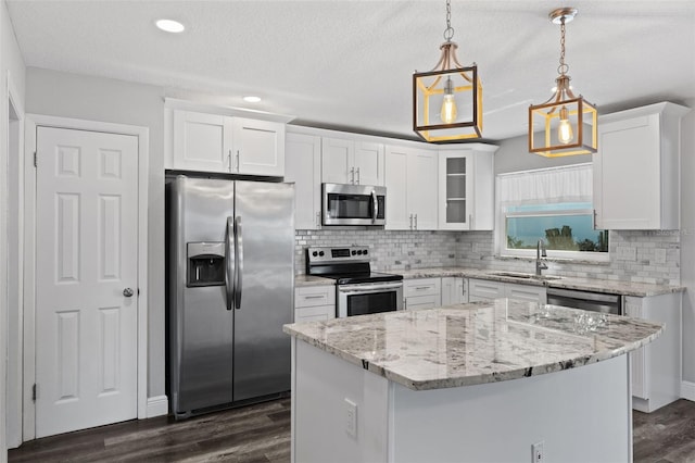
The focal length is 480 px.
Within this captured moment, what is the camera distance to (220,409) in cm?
363

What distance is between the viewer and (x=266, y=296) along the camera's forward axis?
377cm

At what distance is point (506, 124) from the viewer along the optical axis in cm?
479

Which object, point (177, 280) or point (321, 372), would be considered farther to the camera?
point (177, 280)

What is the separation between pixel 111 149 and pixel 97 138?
11 centimetres

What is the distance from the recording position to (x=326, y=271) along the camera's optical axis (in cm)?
496

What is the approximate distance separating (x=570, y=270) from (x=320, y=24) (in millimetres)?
3589

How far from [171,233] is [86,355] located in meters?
1.02

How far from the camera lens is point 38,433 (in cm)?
316

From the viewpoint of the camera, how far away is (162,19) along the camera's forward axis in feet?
8.19

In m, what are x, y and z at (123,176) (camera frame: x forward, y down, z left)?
(3.43, -0.39, 1.61)

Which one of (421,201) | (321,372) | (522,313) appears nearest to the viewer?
(321,372)

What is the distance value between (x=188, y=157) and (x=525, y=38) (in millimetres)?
2523

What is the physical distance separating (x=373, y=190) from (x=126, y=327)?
104 inches

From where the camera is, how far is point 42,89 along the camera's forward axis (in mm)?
3195

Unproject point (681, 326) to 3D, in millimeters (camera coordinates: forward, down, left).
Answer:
(3898, 778, -2734)

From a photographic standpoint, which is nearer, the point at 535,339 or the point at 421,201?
the point at 535,339

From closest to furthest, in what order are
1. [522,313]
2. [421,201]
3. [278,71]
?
1. [522,313]
2. [278,71]
3. [421,201]

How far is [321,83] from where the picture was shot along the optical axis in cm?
354

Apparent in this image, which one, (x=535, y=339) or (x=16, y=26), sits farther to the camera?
(x=16, y=26)

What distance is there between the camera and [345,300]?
432 centimetres

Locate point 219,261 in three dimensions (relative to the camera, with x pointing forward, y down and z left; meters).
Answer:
(3.64, 0.23, 0.97)

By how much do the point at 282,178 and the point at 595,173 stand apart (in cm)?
276
